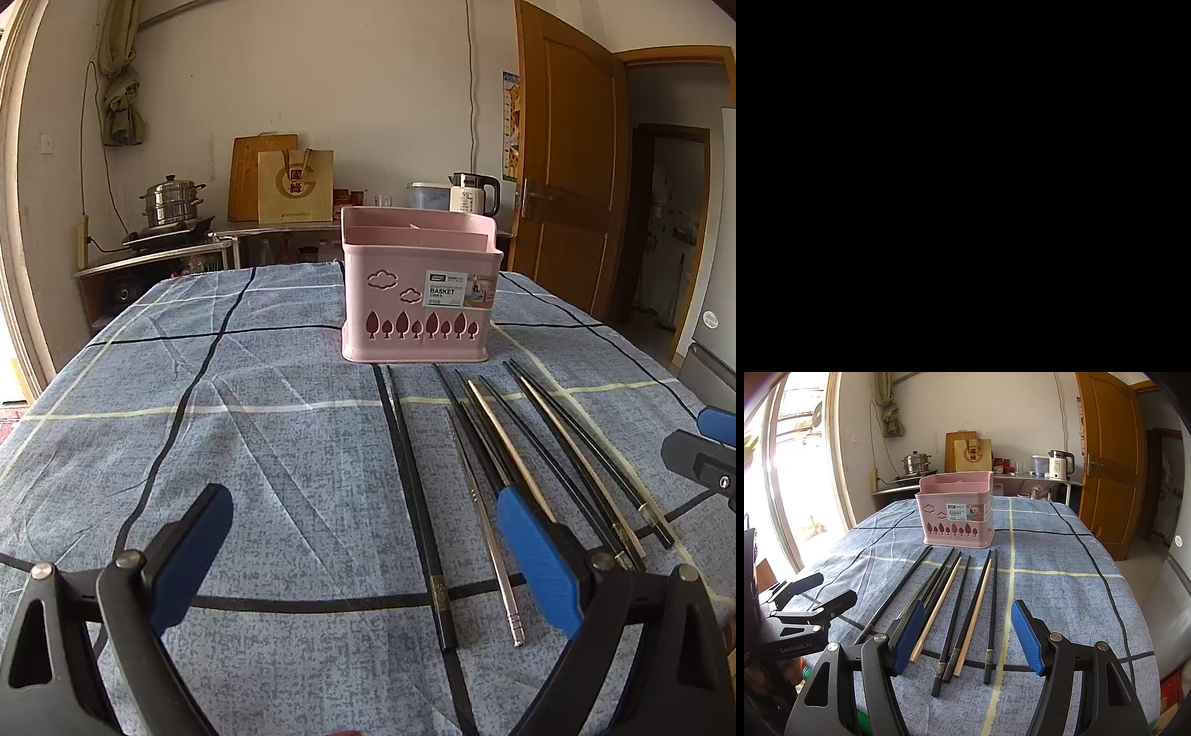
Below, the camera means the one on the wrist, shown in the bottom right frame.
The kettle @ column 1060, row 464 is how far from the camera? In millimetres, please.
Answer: 972
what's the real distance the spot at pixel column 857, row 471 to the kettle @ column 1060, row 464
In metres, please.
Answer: 1.654
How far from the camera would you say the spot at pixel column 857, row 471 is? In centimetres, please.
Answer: 114.9
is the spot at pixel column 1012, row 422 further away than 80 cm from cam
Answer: Yes.
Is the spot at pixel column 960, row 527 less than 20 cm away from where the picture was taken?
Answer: No.
